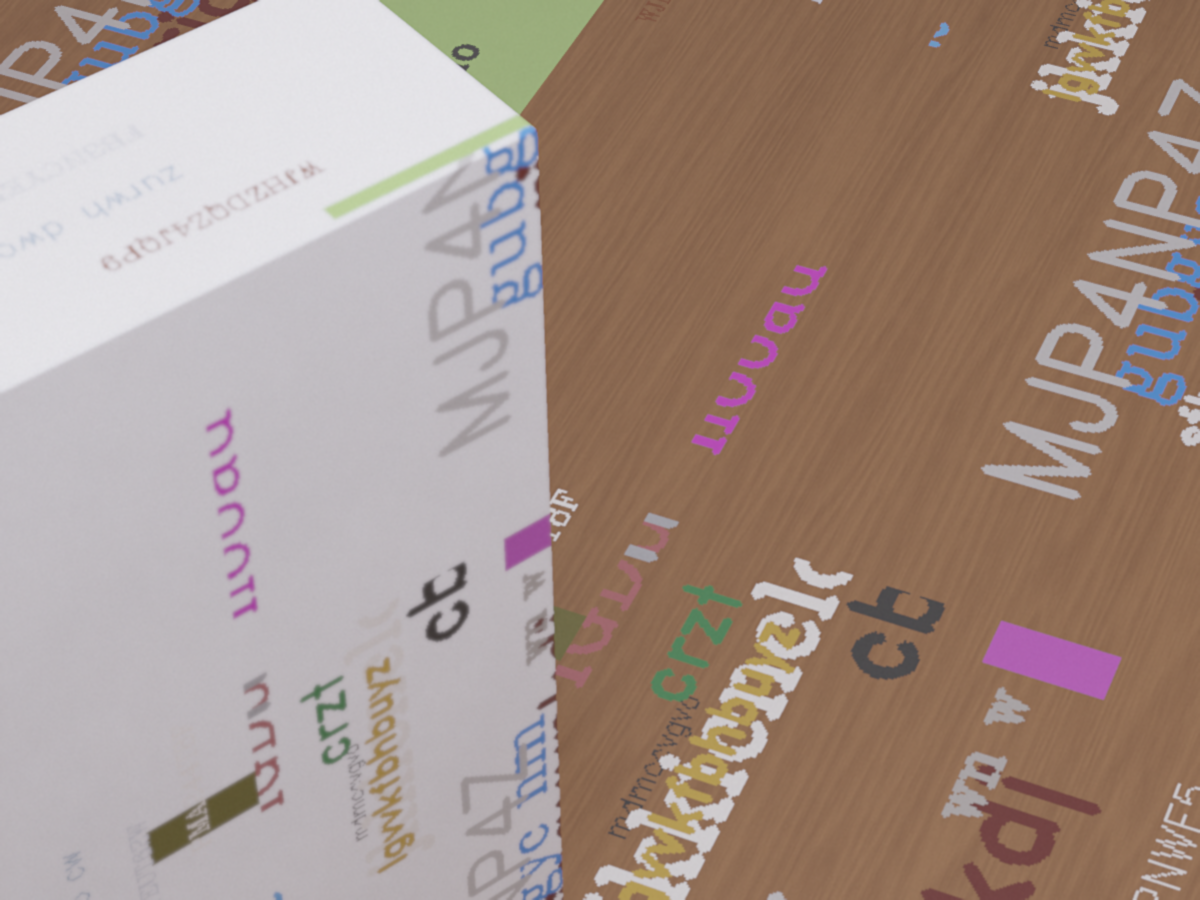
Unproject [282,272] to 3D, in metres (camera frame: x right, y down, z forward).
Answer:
(-0.048, -0.027, 0.453)

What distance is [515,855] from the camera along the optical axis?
1.932 feet

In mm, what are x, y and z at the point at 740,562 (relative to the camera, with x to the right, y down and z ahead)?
(37, 30, 798)

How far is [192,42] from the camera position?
1.598ft

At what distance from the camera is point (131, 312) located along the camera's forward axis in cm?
44.0

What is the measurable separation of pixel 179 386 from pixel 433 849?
148 millimetres

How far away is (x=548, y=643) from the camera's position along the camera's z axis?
554mm

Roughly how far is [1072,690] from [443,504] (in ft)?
0.979

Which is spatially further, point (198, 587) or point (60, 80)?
point (60, 80)

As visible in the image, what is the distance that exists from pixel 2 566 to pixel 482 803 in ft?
0.481

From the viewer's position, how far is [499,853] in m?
0.585

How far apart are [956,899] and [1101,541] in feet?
0.418

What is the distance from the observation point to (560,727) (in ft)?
2.488

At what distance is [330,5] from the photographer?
49.4cm

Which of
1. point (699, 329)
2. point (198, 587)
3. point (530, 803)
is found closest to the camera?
point (198, 587)

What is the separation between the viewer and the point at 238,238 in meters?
0.452

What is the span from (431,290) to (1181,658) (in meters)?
0.353

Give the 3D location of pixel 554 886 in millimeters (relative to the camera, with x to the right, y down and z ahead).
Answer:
(-9, 88, 605)

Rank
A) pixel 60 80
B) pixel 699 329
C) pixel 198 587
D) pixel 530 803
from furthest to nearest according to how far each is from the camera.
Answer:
pixel 60 80
pixel 699 329
pixel 530 803
pixel 198 587

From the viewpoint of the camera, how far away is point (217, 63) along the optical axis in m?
0.483

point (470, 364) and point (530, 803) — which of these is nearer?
point (470, 364)

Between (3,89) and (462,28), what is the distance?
0.147 metres
